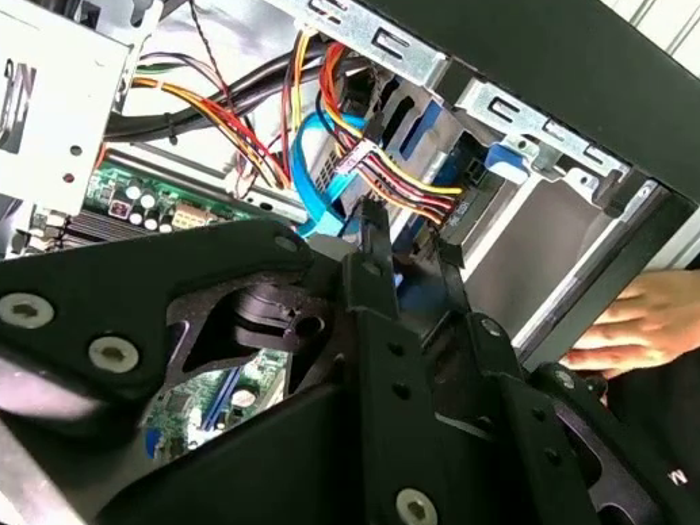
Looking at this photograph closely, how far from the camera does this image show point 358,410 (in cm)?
7.7

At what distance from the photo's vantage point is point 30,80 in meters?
0.16

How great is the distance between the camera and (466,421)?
100mm

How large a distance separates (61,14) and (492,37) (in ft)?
0.43

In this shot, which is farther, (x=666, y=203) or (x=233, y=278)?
(x=666, y=203)

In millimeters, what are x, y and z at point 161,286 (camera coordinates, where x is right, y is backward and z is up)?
(-29, -82, -4)

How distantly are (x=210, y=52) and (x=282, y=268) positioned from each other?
9.81 inches

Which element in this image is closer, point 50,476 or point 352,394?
point 50,476

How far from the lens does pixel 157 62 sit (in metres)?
0.30

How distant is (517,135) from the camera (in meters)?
0.20

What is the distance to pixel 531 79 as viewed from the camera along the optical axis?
0.18m

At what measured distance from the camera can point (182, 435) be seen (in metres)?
0.47

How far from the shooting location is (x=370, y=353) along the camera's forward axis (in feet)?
0.28

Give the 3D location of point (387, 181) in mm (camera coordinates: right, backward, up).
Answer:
(15, -212, 31)

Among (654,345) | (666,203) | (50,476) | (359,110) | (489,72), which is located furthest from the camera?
(654,345)

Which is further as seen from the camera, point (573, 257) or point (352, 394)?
point (573, 257)

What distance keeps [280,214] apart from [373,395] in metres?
0.31

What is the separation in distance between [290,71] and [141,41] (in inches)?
2.73

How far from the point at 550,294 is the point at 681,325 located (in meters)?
0.30

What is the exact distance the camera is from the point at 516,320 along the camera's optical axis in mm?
279

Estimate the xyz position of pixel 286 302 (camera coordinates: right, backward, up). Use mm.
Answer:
(-13, -111, -8)

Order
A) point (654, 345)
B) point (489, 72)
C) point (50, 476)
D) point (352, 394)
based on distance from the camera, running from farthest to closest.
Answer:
point (654, 345) > point (489, 72) > point (352, 394) > point (50, 476)

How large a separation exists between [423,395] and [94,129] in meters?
0.14
